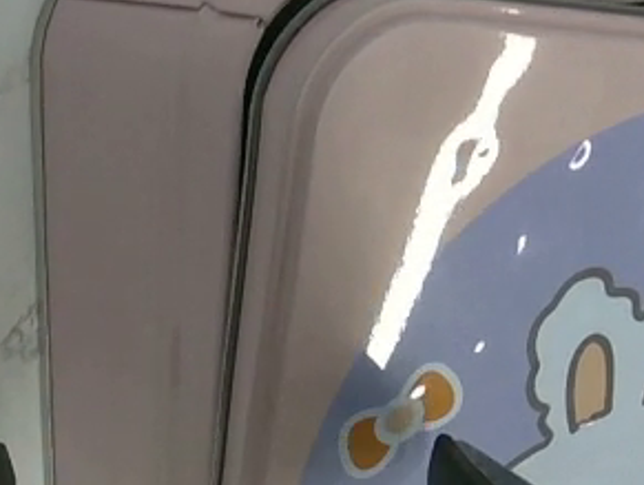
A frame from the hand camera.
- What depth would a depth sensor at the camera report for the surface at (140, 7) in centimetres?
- About 14.6 cm
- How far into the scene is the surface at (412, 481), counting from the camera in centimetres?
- About 15.6 cm
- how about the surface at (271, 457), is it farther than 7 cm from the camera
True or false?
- True
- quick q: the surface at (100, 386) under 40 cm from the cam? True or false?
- True
